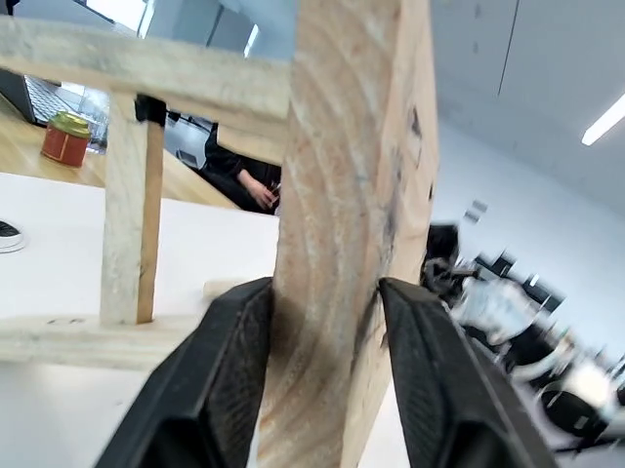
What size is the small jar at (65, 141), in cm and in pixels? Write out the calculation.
True size ≈ 8.0 cm
Opposite edges: (59, 161), (74, 115)
Size in the image = √((74 − 59)² + (161 − 115)²) = 48 px
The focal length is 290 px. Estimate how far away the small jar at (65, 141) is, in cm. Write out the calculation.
Depth = focal length × true size ÷ size in the image = 290 × 8.0 ÷ 48 = 48.3 cm
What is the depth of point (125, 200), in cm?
12.6
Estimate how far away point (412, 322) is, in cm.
7.0
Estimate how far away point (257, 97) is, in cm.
9.3
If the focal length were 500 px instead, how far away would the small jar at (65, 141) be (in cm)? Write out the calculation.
Depth = focal length × true size ÷ size in the image = 500 × 8.0 ÷ 48 = 83.3 cm
